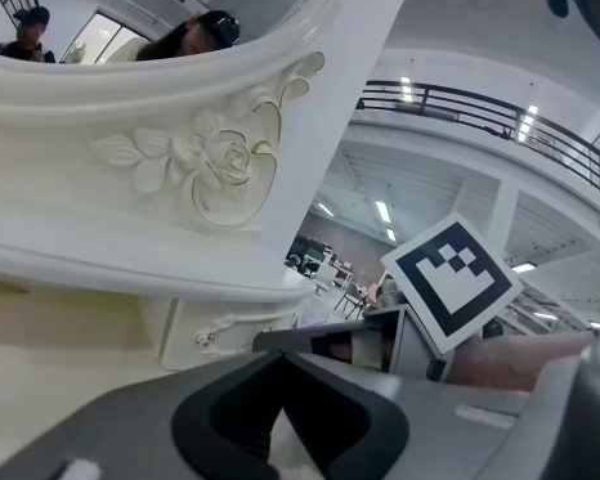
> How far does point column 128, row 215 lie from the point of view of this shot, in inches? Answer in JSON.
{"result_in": 6}
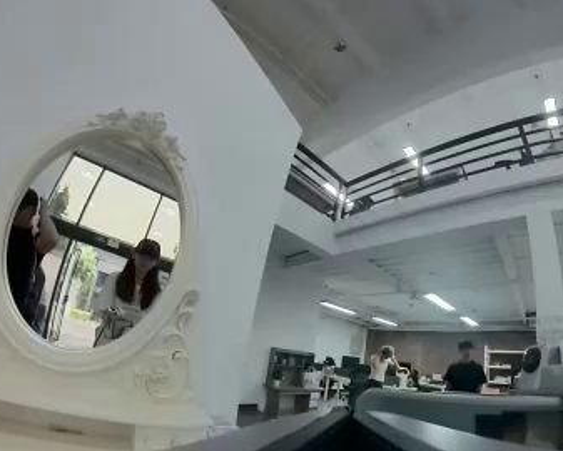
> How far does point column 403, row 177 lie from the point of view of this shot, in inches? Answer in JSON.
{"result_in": 136}
